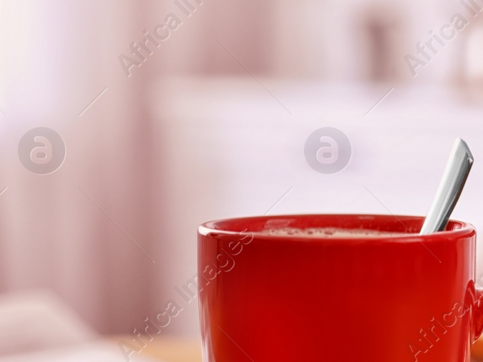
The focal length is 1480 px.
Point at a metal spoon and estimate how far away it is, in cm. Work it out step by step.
Location: (449, 187)
Endpoints: (431, 232), (466, 144)
Span in the image = sqrt((466 - 431)^2 + (232 - 144)^2) = 95 px
Real span: about 2.9 cm
Distance from the camera = focal length * real span / span in the image = 1480 * 2.9 / 95 = 45.2 cm
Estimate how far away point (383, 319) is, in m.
0.43
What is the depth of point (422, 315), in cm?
43.8
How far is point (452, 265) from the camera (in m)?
0.44
